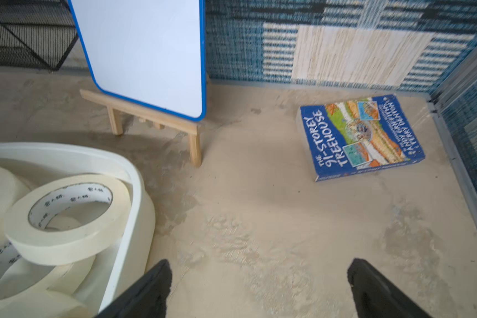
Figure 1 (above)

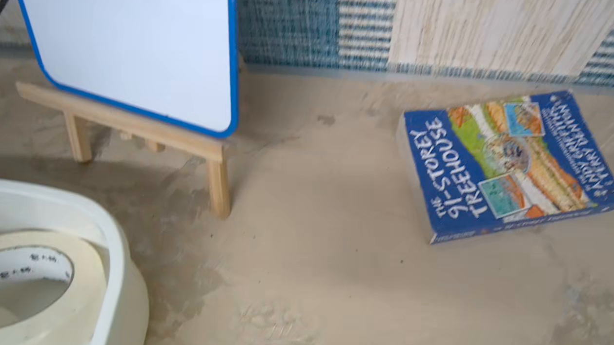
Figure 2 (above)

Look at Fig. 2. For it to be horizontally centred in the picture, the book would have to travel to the left.
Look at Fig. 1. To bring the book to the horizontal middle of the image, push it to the left.
